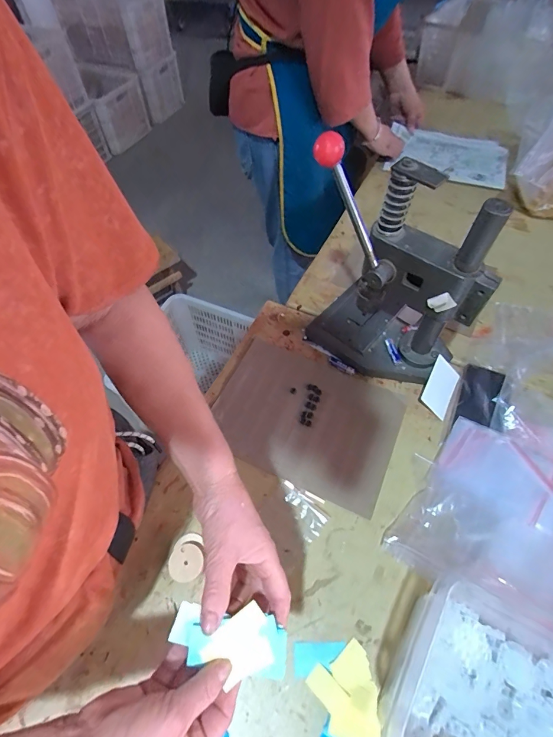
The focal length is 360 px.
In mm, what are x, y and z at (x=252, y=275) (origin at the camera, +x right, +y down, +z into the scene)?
(-129, -504, 1971)

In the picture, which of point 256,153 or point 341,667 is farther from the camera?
point 256,153

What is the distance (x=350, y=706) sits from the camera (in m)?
0.387

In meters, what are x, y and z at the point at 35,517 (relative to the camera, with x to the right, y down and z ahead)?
(-0.138, 0.085, 0.208)

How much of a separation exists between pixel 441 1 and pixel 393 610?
6.081 ft

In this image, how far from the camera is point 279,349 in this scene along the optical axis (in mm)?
640

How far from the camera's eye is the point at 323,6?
0.602 metres

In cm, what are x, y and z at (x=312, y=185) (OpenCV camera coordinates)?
(8.4, -43.1, 85.7)

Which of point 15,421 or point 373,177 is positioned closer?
point 15,421

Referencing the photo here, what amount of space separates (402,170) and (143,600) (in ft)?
1.958

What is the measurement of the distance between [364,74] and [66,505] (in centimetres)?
85.2

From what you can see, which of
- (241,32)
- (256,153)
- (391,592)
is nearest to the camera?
(391,592)

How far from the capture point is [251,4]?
668 mm

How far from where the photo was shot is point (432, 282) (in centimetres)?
48.7

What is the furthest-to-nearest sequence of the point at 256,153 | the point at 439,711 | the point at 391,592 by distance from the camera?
the point at 256,153 > the point at 391,592 > the point at 439,711

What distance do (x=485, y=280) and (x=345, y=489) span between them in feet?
1.081

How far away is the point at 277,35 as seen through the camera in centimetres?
68.0

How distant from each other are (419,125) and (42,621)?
1.300m

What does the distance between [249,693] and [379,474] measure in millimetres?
296

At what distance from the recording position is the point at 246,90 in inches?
30.85

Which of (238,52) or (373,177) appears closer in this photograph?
(238,52)

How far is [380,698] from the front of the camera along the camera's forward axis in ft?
1.292

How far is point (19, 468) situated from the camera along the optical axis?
19.2cm
